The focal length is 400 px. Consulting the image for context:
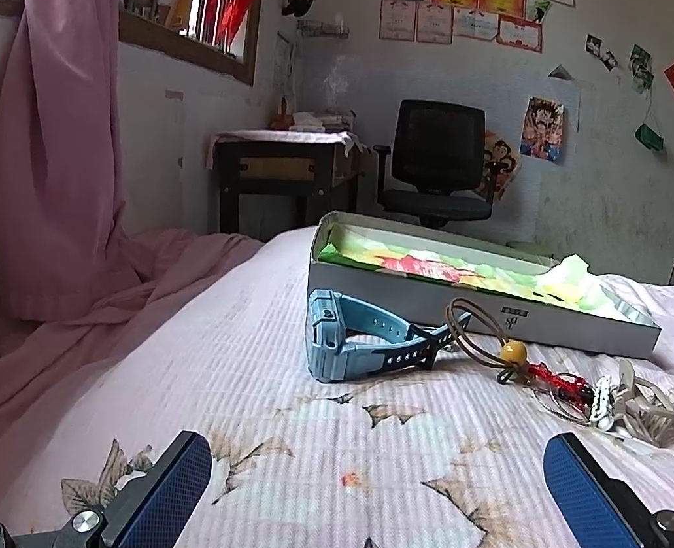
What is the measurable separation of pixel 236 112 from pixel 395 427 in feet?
4.58

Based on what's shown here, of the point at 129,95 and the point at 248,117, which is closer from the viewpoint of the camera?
the point at 129,95

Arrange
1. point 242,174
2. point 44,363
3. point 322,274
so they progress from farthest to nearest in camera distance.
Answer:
point 242,174 → point 44,363 → point 322,274

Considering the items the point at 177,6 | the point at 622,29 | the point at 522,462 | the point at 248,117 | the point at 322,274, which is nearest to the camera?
the point at 522,462

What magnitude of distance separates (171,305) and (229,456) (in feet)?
1.70

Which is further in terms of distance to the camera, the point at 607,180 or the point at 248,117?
the point at 607,180

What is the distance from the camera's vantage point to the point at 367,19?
2.00m

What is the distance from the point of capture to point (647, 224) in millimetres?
2040

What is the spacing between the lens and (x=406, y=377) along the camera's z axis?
0.714 ft

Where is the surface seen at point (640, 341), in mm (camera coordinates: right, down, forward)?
(289, 57, 301)

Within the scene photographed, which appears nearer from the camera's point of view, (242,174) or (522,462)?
(522,462)

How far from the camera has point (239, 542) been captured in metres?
0.12

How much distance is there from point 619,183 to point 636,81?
71.7 cm

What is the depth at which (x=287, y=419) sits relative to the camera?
7.06 inches

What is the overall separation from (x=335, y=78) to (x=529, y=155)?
3.939ft

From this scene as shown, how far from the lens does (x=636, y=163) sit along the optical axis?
6.417 ft

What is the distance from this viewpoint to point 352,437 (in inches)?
6.60

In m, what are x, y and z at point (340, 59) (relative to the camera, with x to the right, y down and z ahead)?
(-0.009, -1.231, 2.078)

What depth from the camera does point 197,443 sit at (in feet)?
0.33

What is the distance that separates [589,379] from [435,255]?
0.29m

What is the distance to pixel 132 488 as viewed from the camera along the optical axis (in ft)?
0.24

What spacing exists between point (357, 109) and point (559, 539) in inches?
89.70

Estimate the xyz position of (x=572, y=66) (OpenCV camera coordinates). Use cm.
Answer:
(135.2, -130.1, 187.7)
